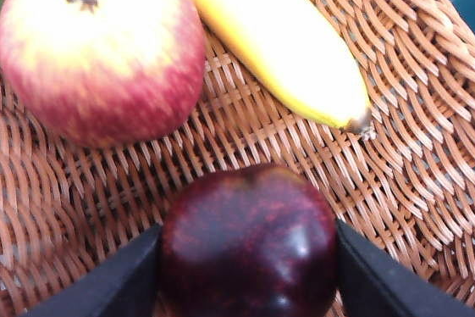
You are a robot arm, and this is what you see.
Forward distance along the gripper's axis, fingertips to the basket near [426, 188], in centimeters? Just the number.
3.9
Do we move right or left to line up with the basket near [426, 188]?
right
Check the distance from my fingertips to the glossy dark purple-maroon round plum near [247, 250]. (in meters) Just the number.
0.023
